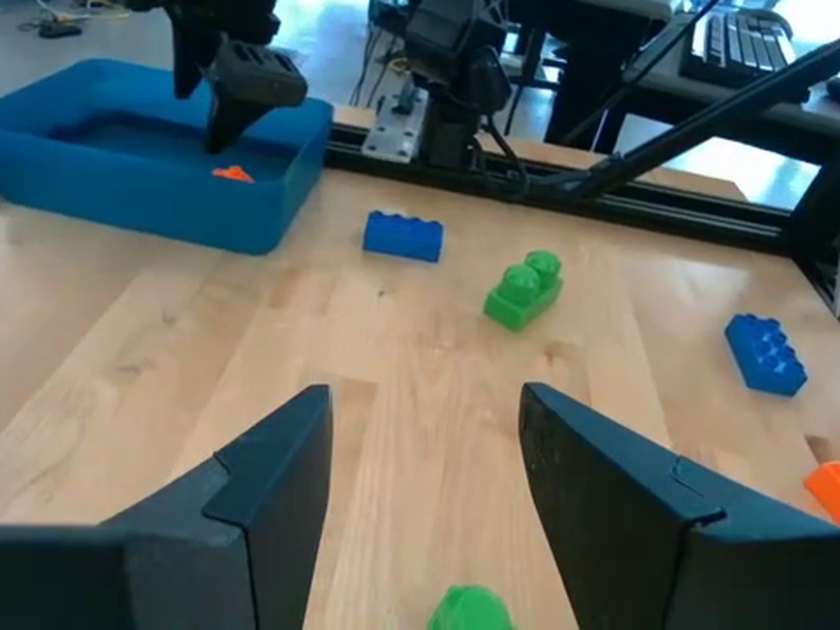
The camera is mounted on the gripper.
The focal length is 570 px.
> The blue block near (x=399, y=235) doesn't move. Which direction in the frame, up or down, does the small blue studded plastic brick near (x=774, y=373) have to travel to reach it?
up
> In which horizontal direction must the small blue studded plastic brick near (x=774, y=373) be translated to be centred in the frame?
left
> Someone wants to drag the small blue studded plastic brick near (x=774, y=373) to the blue block near (x=399, y=235). Do they drag it right or left in the picture?
left
> Is the small blue studded plastic brick near (x=774, y=373) too wide to fit in a gripper that opens to 0.06 metres?
no
